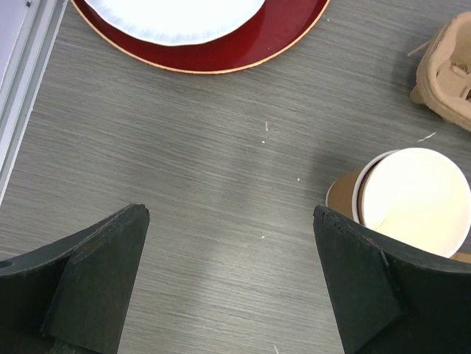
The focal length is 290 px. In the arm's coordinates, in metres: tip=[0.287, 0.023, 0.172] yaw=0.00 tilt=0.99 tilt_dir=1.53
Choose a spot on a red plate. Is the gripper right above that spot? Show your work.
Red plate: at (243, 52)
Spot straight below the gripper: (221, 212)
Gap right in the image: about 0.021 m
Gap up in the image: about 0.168 m
Image right, in the arm's axes = (cos(yaw), sin(yaw)) = (cos(0.00), sin(0.00)) = (1.000, 0.000)
Image up, in the arm's axes = (-sin(yaw), cos(yaw)) = (0.000, 1.000)
Move = gap right * image right + gap up * image up = 0.021 * (1.000, 0.000) + 0.168 * (0.000, 1.000) = (0.021, 0.168) m
Target = tip + move = (0.287, 0.023) + (0.021, 0.168) = (0.308, 0.191) m
Distance to move = sqrt(0.021^2 + 0.168^2) = 0.169 m
Lined up (within 0.02 m)? 0.169 >= 0.02, so no
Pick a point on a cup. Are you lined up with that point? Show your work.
Cup: at (412, 200)
Spot straight below the gripper: (221, 212)
Gap right in the image: about 0.170 m
Gap up in the image: about 0.011 m
Image right, in the arm's axes = (cos(yaw), sin(yaw)) = (cos(0.00), sin(0.00)) = (1.000, 0.000)
Image up, in the arm's axes = (-sin(yaw), cos(yaw)) = (0.000, 1.000)
Move = gap right * image right + gap up * image up = 0.170 * (1.000, 0.000) + 0.011 * (0.000, 1.000) = (0.170, 0.011) m
Target = tip + move = (0.287, 0.023) + (0.170, 0.011) = (0.457, 0.034) m
Distance to move = sqrt(0.170^2 + 0.011^2) = 0.170 m
Lined up (within 0.02 m)? 0.170 >= 0.02, so no
